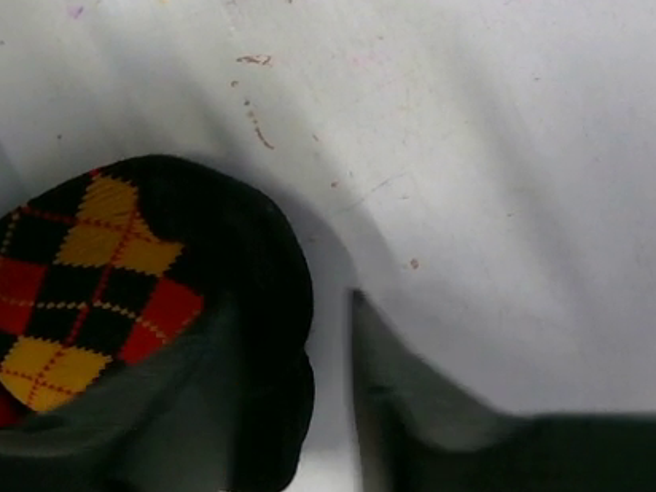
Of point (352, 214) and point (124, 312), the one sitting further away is point (124, 312).
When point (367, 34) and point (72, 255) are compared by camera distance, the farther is point (72, 255).
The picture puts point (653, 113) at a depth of 4.8 inches.
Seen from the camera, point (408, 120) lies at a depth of 5.5 inches.
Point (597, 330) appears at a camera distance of 5.8 inches.
